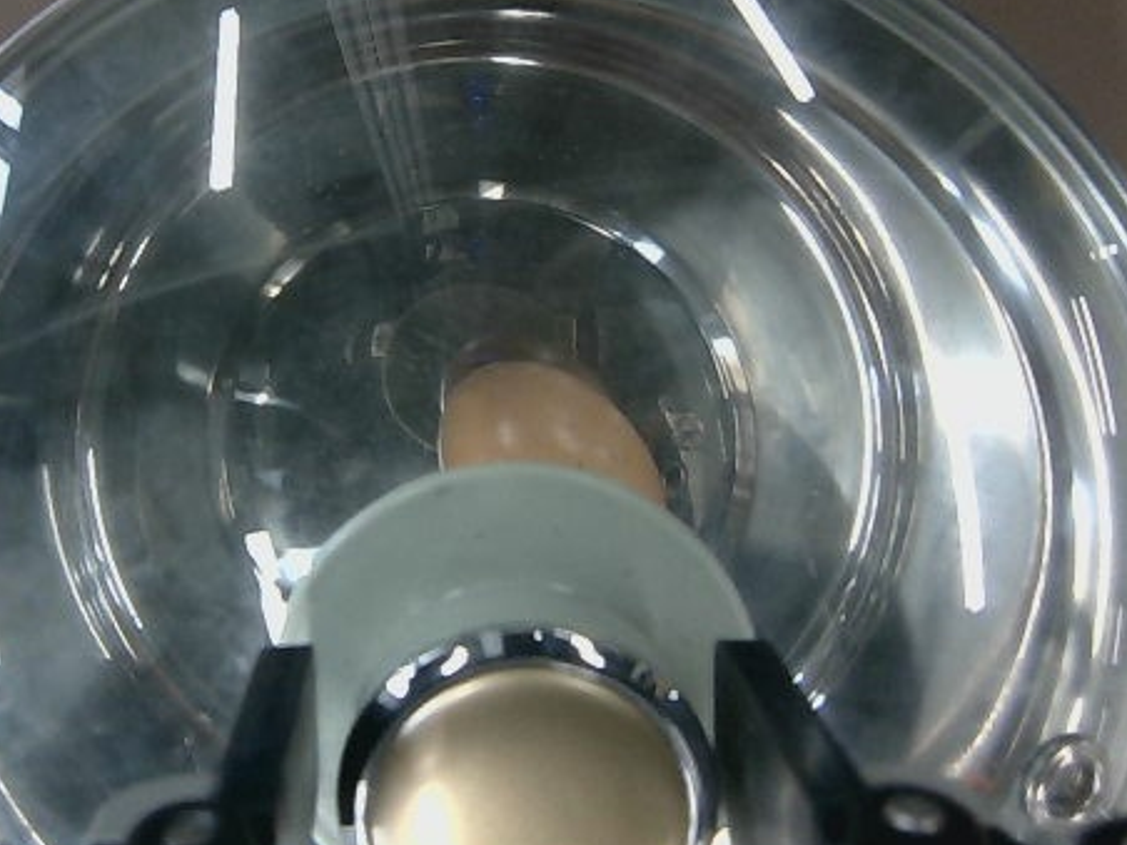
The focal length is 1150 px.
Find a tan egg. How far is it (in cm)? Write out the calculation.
Pixel: (509, 410)
Edge pixels: (445, 406), (642, 440)
Size in pixels = √((642 − 445)² + (440 − 406)²) = 200 px
Real size ≈ 4.8 cm
Depth = focal length × real size / size in pixels = 1150 × 4.8 / 200 = 27.6 cm
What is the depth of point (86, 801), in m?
0.228
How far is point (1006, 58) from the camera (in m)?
0.179
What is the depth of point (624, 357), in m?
0.280
